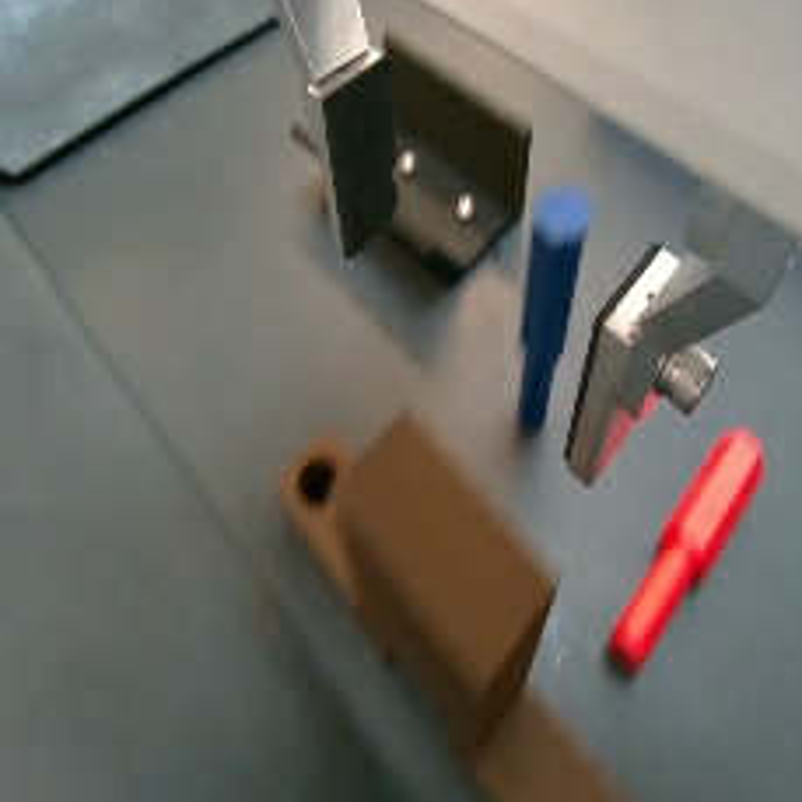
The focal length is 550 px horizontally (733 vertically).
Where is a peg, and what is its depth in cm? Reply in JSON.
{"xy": [551, 299], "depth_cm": 21.7}
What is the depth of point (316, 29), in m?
0.131
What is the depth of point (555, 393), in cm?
29.2
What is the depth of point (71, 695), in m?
0.164
